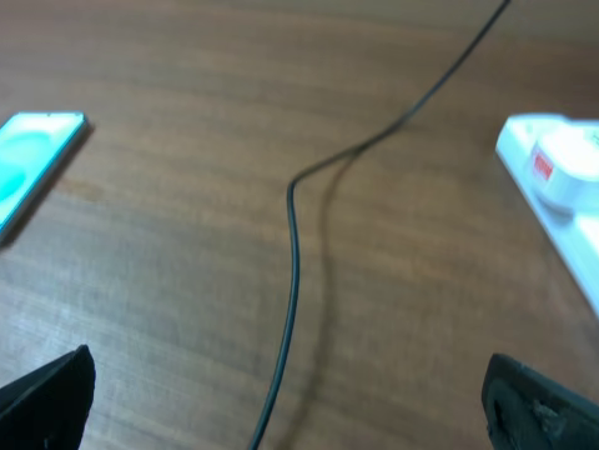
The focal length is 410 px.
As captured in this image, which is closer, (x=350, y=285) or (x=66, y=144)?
(x=350, y=285)

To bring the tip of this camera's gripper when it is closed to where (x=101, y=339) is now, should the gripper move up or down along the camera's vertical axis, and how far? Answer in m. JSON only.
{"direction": "down", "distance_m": 0.025}

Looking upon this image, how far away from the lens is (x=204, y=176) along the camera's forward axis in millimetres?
298

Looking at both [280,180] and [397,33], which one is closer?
[280,180]

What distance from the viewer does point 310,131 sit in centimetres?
33.9

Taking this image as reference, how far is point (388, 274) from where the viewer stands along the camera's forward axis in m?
0.238

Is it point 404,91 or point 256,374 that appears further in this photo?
point 404,91

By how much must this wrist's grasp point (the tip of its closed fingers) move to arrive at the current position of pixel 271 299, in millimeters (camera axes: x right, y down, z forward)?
(-13, 7, 130)

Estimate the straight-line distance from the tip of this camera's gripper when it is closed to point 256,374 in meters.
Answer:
0.109

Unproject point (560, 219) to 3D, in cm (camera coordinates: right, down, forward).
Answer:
(15.8, -0.3, 24.6)

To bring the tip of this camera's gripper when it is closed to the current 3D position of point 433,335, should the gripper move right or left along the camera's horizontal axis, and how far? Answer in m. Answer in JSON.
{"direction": "right", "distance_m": 0.072}

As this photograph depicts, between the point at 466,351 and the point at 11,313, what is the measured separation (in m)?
0.243

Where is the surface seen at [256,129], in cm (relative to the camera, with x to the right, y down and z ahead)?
(-3.6, -8.1, 34.1)

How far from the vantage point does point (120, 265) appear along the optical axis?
0.241 m

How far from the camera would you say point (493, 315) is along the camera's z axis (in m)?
0.219

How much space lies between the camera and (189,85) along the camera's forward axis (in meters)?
0.395

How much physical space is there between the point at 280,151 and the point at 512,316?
19.6cm

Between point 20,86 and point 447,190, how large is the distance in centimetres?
41.6

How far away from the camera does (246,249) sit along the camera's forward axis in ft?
0.820

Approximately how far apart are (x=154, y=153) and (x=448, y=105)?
26.1cm

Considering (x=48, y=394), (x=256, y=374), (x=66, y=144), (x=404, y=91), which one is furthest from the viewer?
(x=404, y=91)

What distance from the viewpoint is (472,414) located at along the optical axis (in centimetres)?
18.4

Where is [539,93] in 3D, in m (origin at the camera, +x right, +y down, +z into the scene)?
(0.227, -0.125, 0.385)

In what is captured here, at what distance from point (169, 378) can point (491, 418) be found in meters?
0.150

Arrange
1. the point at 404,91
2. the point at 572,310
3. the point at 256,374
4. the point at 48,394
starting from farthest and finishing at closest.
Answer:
the point at 404,91, the point at 572,310, the point at 256,374, the point at 48,394

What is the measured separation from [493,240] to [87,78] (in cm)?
40.6

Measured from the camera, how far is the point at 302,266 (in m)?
0.241
